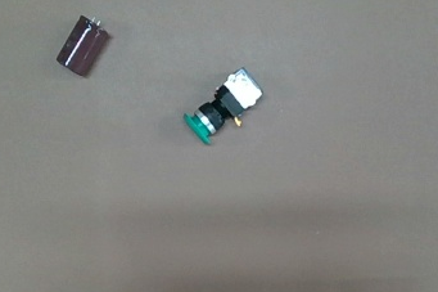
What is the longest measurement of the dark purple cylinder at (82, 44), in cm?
It's 5.2 centimeters long.
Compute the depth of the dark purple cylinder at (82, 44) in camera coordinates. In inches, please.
Approximately 18.9 inches.
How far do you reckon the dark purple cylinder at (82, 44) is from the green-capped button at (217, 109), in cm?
Just about 14.5 centimeters.
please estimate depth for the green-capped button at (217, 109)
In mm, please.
It's roughly 494 millimeters from the lens.
